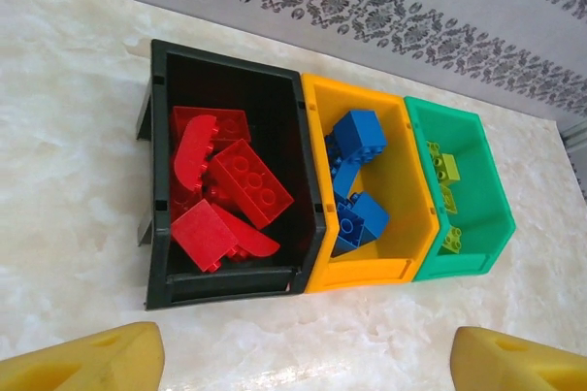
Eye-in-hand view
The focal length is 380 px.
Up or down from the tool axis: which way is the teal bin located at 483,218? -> Down
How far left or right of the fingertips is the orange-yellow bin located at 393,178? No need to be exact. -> Right 9 cm
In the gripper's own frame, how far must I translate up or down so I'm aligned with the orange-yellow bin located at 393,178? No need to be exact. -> Down 7 cm
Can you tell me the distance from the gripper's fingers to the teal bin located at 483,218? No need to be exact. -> 39 cm
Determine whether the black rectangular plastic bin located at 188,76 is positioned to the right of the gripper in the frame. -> No
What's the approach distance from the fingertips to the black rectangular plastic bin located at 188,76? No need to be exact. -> 24 cm
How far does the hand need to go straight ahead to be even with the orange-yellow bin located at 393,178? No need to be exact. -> 28 cm
